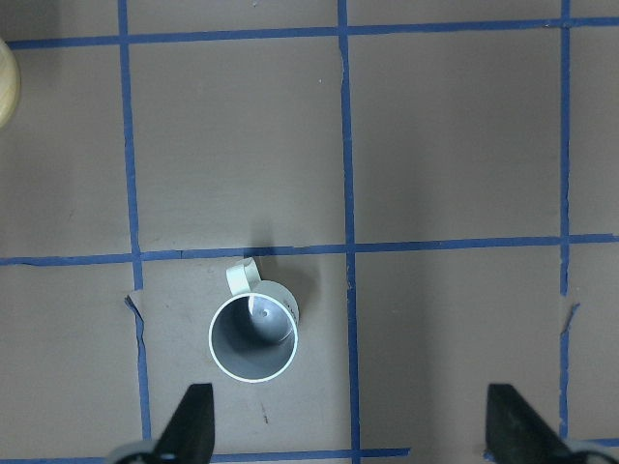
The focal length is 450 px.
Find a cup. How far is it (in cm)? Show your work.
Position in the image: (252, 333)
Edge pixels: (240, 380), (270, 281)
Size in the image = sqrt((270 - 240)**2 + (380 - 281)**2) = 103 px
Actual size ~ 10.5 cm
Distance from the camera = focal length * actual size / size in the image = 450 * 10.5 / 103 = 45.9 cm
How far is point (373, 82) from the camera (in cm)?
48.8
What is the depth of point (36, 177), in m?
0.495
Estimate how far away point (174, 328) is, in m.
0.506
